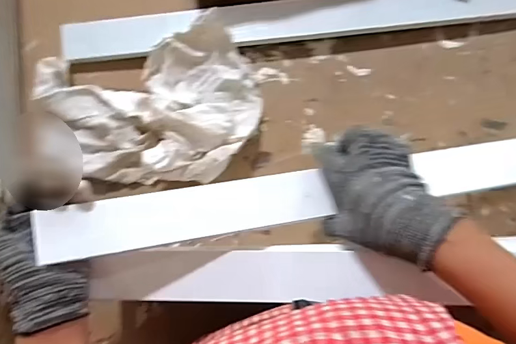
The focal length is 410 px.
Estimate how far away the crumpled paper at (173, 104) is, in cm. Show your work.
Opposite edges: (33, 98), (231, 39)
True size: about 27.4 cm
Apparent size = sqrt((231 - 33)^2 + (98 - 39)^2) = 207 px
Distance = focal length * true size / apparent size = 410 * 27.4 / 207 = 54.3 cm
